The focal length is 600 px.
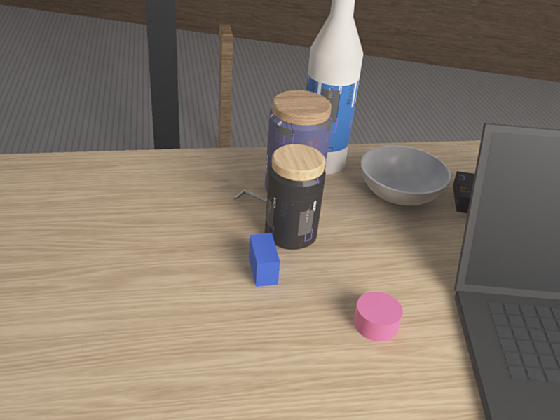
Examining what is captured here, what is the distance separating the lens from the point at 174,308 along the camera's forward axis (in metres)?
0.683

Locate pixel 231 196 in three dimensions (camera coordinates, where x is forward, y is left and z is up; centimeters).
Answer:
(86.7, 7.0, 1.9)

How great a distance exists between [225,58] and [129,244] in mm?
1709

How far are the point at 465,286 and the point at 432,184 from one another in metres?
0.225

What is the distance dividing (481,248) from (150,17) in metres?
1.590

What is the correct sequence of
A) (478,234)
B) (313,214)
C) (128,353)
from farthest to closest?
(313,214) → (478,234) → (128,353)

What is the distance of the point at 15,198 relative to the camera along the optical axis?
82.6cm

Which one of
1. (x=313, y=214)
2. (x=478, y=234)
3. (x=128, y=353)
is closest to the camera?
(x=128, y=353)

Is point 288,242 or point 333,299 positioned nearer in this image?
point 333,299

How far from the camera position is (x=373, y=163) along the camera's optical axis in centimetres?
92.4

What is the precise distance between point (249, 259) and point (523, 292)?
1.104ft

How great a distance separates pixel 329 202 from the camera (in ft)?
2.862

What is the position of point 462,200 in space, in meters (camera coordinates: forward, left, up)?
(0.864, -0.265, 0.013)

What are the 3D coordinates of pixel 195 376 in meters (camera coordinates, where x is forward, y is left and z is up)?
(0.609, 0.087, -0.170)

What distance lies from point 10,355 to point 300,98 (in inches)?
18.73

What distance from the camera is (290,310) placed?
693 millimetres

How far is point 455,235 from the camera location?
832mm

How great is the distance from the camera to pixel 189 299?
2.283 feet

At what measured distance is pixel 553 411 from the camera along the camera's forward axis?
0.592 m

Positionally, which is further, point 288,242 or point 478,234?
point 288,242

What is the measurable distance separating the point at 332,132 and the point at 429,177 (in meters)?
0.167

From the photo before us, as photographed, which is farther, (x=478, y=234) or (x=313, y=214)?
(x=313, y=214)

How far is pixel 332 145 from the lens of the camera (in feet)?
2.967
